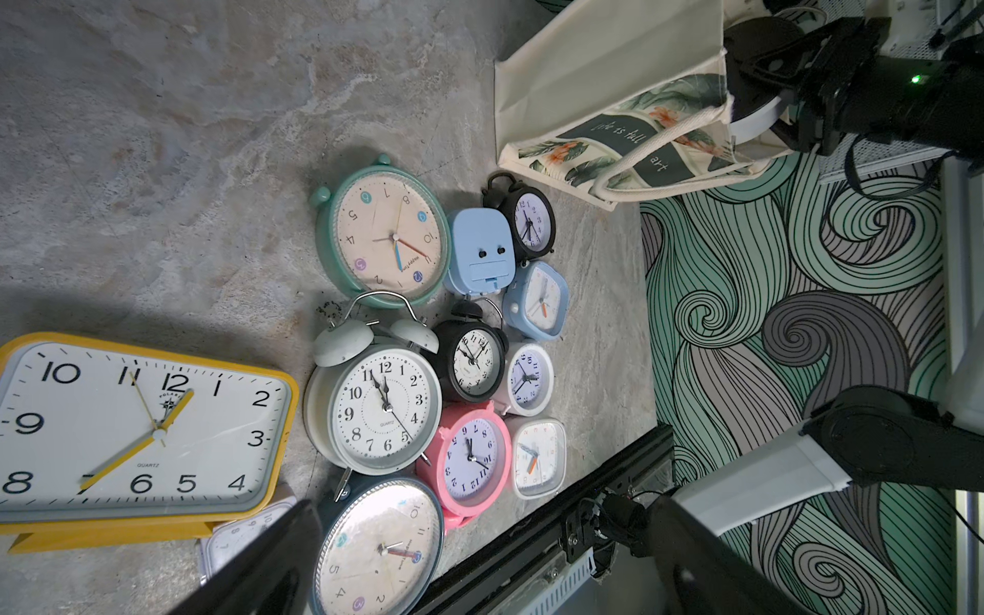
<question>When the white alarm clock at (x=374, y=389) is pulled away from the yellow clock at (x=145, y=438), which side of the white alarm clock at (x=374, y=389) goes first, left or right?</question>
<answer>right</answer>
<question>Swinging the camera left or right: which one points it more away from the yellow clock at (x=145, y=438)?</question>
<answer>right</answer>
